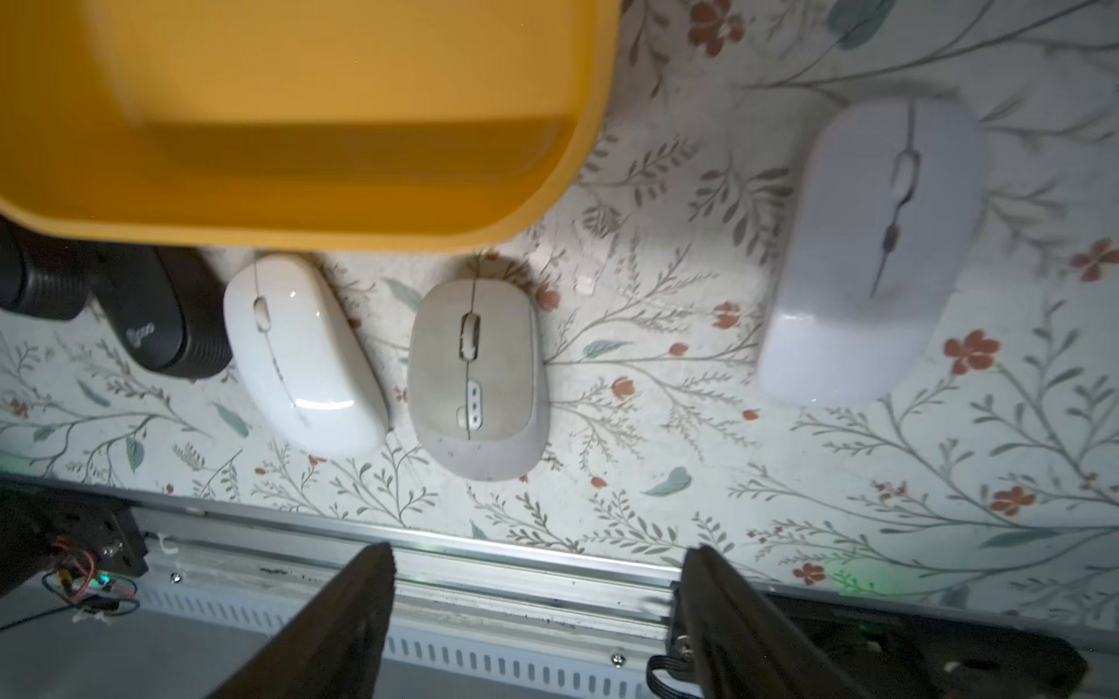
the white mouse @ <871, 256> how wide
In centimetres, please. Return JSON. Answer: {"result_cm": 6.0}
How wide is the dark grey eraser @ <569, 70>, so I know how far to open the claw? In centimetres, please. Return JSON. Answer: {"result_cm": null}
